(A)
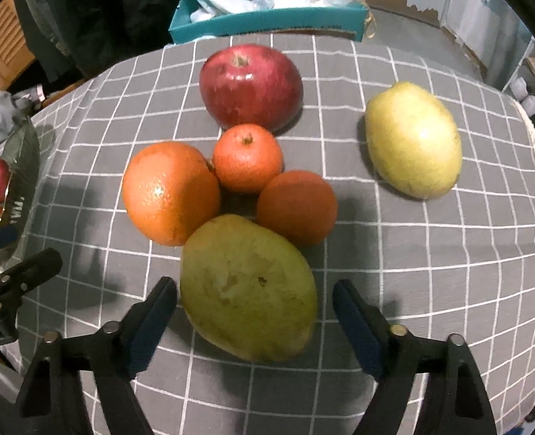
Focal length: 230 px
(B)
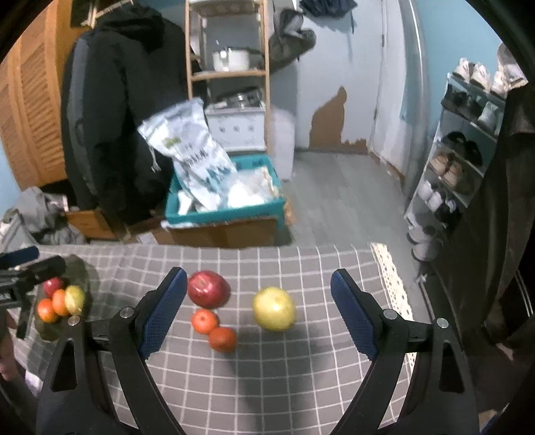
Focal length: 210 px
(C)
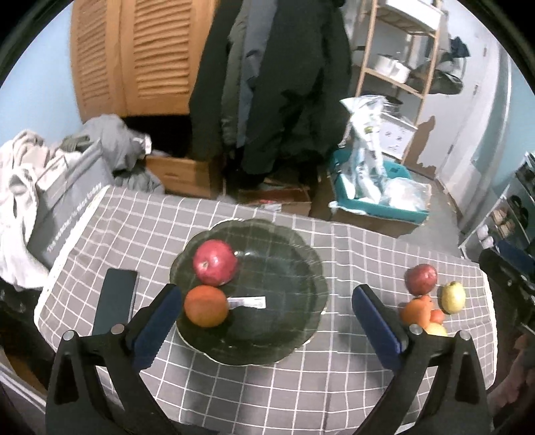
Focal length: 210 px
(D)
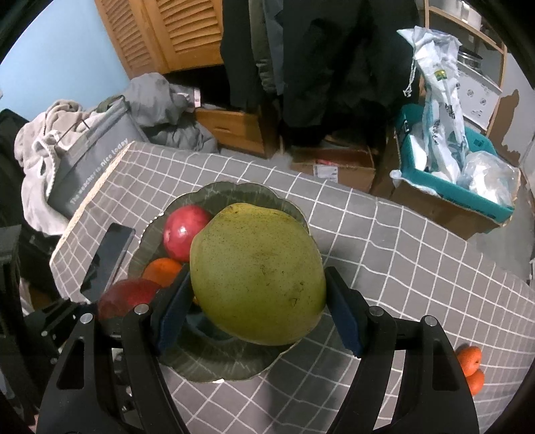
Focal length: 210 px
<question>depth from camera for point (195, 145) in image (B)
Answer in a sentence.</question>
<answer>The estimated depth of point (195, 145) in image (B) from the camera is 0.621 m.</answer>
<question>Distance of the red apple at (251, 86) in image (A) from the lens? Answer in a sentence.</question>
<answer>Measured from the camera, the red apple at (251, 86) in image (A) is 0.125 m away.</answer>
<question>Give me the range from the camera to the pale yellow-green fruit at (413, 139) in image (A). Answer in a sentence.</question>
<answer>The pale yellow-green fruit at (413, 139) in image (A) is at a depth of 0.108 m.</answer>
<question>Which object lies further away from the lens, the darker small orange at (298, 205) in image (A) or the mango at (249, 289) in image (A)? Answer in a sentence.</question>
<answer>Depth comparison of the darker small orange at (298, 205) in image (A) and the mango at (249, 289) in image (A): the farther is the darker small orange.</answer>
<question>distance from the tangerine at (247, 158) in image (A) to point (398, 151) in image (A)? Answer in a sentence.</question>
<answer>The 3D distance between the tangerine at (247, 158) in image (A) and point (398, 151) in image (A) comes to 0.089 m.</answer>
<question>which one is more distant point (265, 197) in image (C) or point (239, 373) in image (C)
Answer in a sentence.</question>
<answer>Between point (265, 197) in image (C) and point (239, 373) in image (C), the greater distance from the camera belongs to point (265, 197) in image (C).</answer>
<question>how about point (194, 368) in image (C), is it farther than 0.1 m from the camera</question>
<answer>Yep.</answer>
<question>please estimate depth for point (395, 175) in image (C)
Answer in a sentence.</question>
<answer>In camera coordinates, point (395, 175) in image (C) has a depth of 0.725 m.</answer>
